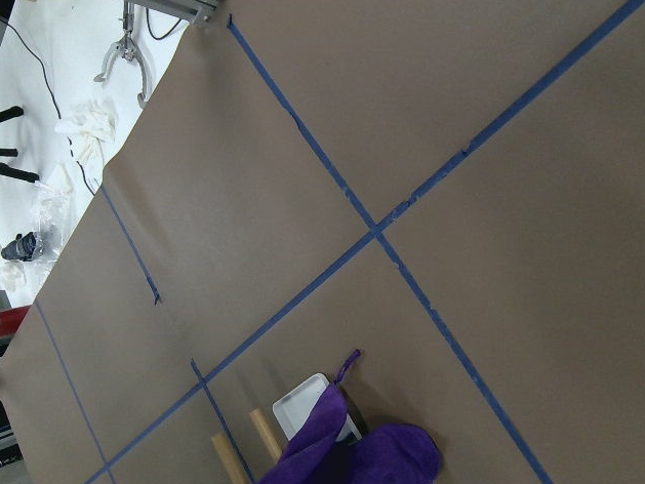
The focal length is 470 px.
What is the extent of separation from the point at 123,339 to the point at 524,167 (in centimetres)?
74.9

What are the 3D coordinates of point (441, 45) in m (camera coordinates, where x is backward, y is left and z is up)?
(-0.464, -0.117, 0.193)

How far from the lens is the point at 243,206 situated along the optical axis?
652mm

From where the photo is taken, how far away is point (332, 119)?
0.549 metres

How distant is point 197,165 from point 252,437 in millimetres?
408

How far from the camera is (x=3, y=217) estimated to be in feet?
4.497

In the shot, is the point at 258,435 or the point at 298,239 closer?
the point at 298,239

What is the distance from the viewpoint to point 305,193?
1.923ft

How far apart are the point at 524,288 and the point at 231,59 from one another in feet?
1.517

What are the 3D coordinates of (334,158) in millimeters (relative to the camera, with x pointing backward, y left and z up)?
(-553, -14, 98)

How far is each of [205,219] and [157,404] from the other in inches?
14.36

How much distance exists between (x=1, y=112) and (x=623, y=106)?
138.6 centimetres

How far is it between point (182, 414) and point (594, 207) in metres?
0.688

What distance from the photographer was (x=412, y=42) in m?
0.481

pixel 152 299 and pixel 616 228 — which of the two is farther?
pixel 152 299

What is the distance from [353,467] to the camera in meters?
0.534

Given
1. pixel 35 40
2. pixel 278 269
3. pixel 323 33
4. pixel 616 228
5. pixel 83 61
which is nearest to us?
pixel 616 228

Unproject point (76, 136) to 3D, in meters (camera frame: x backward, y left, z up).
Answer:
(-1.076, 0.558, 0.238)

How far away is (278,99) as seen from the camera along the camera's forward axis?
23.33 inches

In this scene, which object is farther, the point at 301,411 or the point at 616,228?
the point at 301,411

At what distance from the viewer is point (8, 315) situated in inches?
48.94

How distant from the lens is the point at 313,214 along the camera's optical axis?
0.583 meters

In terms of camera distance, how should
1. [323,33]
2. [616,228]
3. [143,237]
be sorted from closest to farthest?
[616,228] → [323,33] → [143,237]
